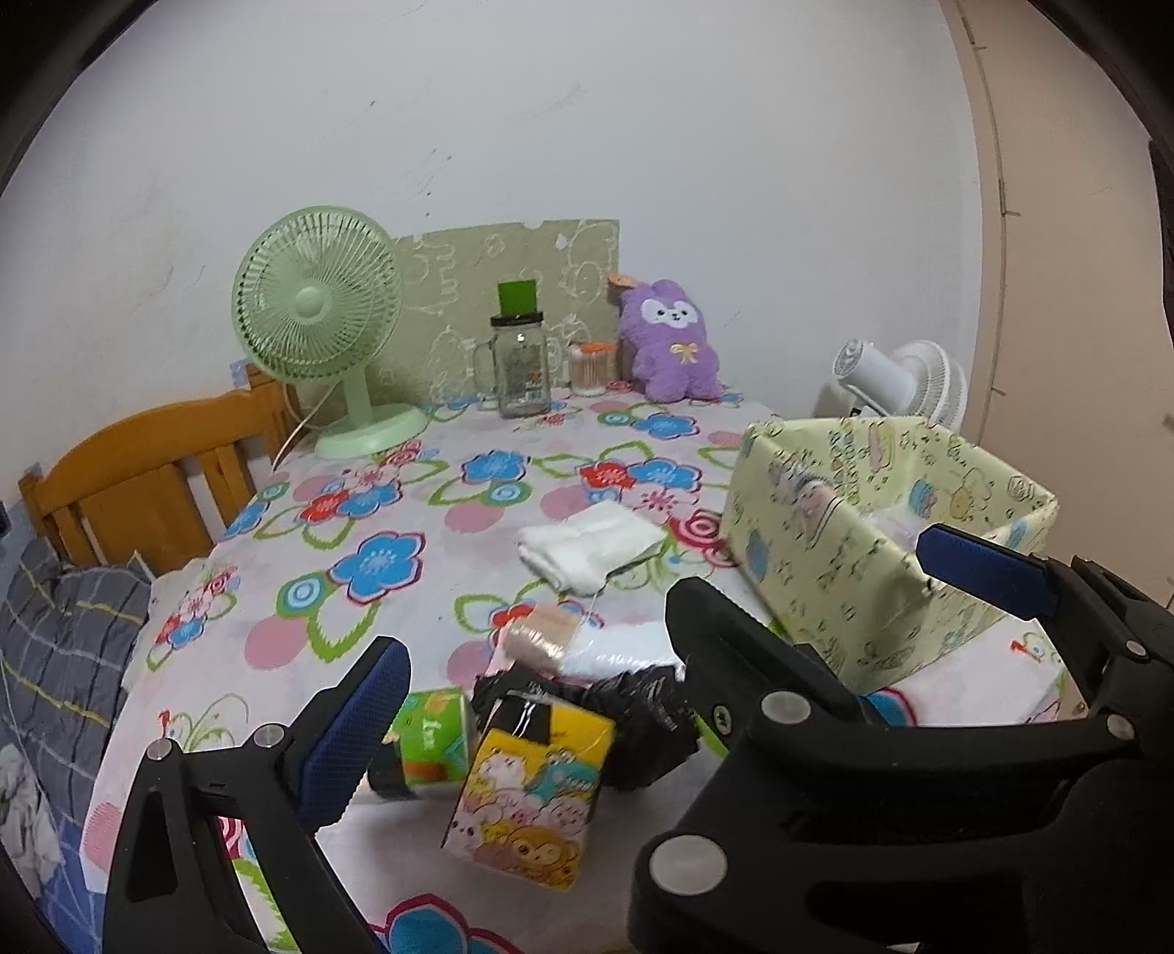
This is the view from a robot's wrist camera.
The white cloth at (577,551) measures 3.6 inches across.
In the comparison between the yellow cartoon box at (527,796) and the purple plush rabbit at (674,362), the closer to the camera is the yellow cartoon box.
